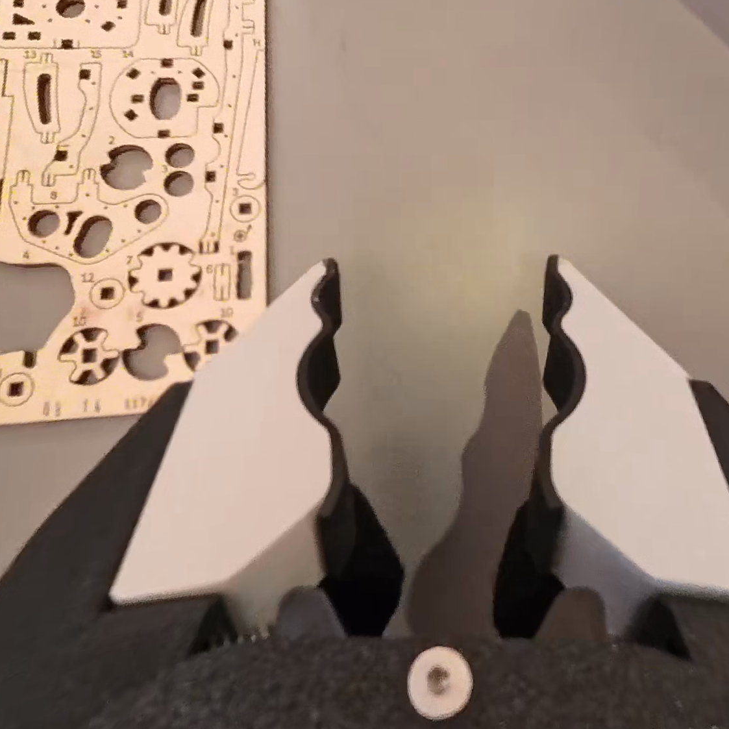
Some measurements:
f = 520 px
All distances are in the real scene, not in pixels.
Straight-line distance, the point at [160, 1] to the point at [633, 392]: 203 mm.
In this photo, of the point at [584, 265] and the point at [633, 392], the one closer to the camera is the point at [633, 392].
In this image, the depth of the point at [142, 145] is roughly 177 mm.
